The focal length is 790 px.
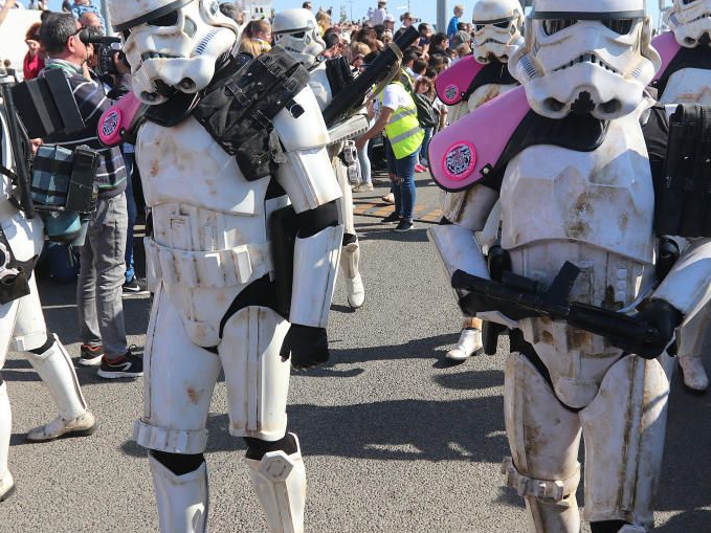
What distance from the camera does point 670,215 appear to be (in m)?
2.13

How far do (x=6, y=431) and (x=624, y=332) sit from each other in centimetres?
286

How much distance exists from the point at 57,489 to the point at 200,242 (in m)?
1.86

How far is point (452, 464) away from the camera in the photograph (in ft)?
12.6

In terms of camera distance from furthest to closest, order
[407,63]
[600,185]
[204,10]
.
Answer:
[407,63], [204,10], [600,185]

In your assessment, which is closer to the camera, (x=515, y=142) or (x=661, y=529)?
(x=515, y=142)

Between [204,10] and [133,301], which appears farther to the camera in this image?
[133,301]

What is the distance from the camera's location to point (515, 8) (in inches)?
185

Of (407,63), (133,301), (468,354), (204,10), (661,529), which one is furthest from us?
(407,63)

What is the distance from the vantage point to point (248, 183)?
8.37 feet

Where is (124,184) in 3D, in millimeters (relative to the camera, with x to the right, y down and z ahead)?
(-1438, -507, 4931)

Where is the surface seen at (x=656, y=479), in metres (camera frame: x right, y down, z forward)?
(0.85, 0.60, 2.24)

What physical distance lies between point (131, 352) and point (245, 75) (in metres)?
3.20

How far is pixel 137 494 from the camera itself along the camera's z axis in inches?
144

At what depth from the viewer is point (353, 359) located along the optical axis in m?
5.22

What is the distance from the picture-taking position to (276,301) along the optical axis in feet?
8.72

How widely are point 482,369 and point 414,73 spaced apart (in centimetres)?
712

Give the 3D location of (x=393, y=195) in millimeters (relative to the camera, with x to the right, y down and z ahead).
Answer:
(485, -915, 10198)

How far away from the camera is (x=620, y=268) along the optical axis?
2.18 m

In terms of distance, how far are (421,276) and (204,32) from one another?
4689 mm

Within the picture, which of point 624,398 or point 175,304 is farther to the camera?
point 175,304

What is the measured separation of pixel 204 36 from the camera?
2.49 metres

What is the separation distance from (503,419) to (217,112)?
2.58 meters
